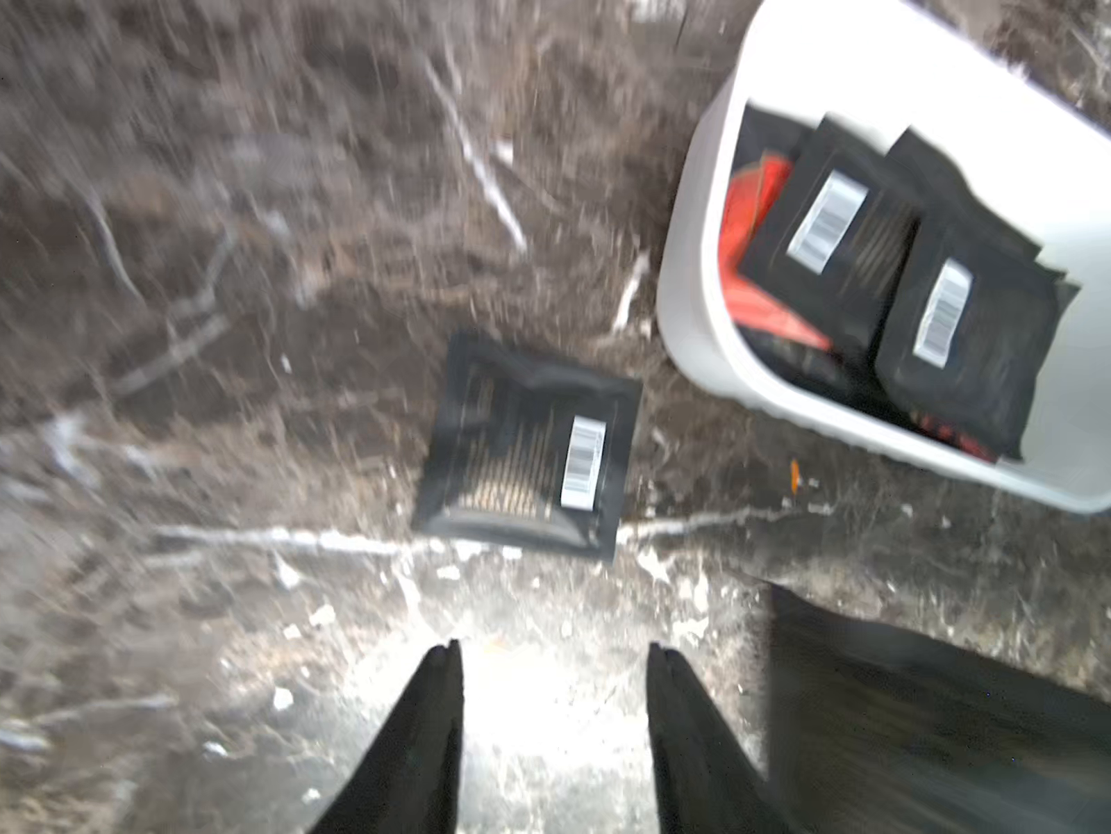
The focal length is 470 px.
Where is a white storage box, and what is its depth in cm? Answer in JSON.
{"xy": [867, 62], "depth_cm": 22.1}
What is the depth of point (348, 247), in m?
0.191
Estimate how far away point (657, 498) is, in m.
0.219
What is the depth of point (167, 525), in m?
0.170
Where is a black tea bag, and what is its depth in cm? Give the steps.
Pixel: (534, 421)
Edges: (434, 430), (625, 471)
Size in pixels = sqrt((625 - 434)**2 + (471 - 430)**2) = 195 px
Real size ~ 8.6 cm
Depth = focal length * real size / size in pixels = 470 * 8.6 / 195 = 20.7 cm
